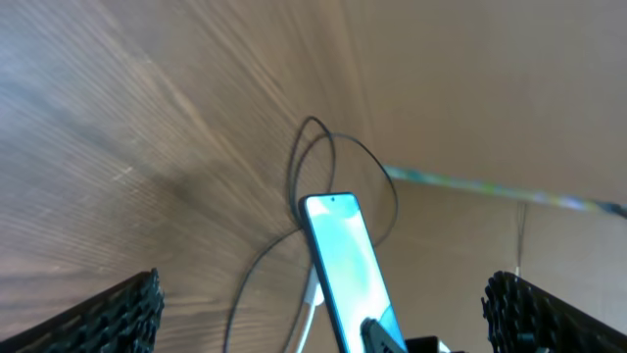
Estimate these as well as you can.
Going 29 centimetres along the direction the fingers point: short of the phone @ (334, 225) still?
no
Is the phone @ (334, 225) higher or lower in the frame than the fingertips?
higher
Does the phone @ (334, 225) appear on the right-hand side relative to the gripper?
yes
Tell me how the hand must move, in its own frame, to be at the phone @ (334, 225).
right by 1.6 centimetres, then down by 7.1 centimetres, then forward by 13.7 centimetres
